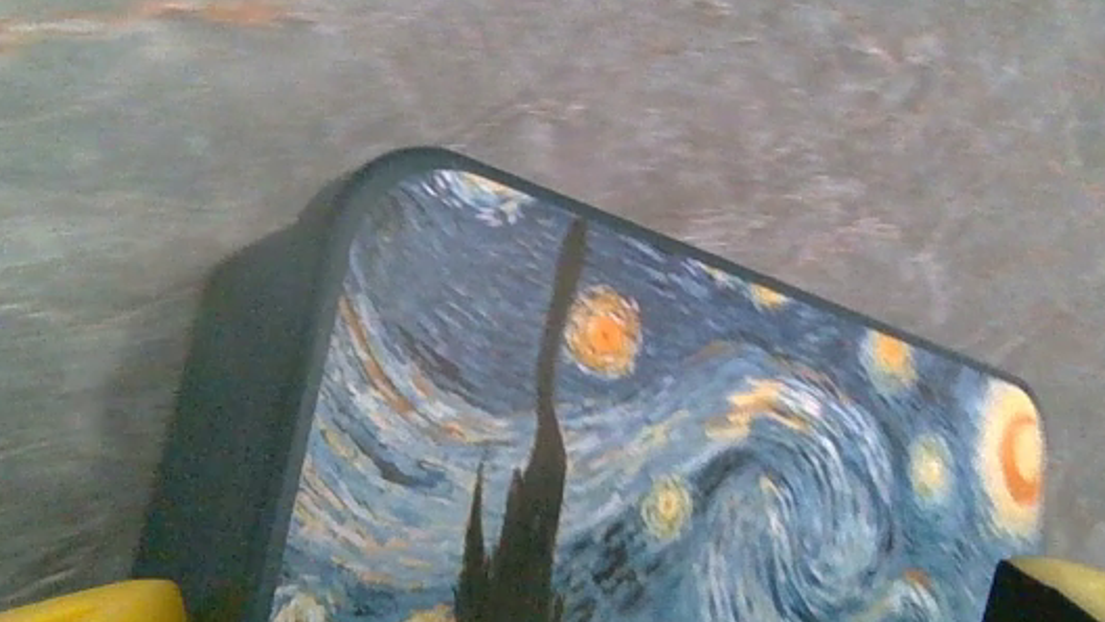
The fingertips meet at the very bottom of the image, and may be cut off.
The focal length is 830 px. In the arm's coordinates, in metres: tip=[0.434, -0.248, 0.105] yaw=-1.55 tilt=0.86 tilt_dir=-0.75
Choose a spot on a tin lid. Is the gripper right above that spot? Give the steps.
Tin lid: at (628, 524)
Where the gripper would land: (515, 582)
Offset right in the image ≈ 0.018 m
Offset up in the image ≈ 0.006 m
Image right, in the arm's axes = (cos(yaw), sin(yaw)) = (cos(-1.55), sin(-1.55)) = (0.021, -1.000)
Image up, in the arm's axes = (-sin(yaw), cos(yaw)) = (1.000, 0.021)
Move = offset right × image right + offset up × image up = 0.018 × (0.021, -1.000) + 0.006 × (1.000, 0.021) = (0.006, -0.018) m
Goal = tip + move = (0.434, -0.248) + (0.006, -0.018) = (0.440, -0.266) m
Length of the move = √(0.006² + (-0.018)²) = 0.019 m
Lined up (within 0.02 m)? 0.019 < 0.02, so yes
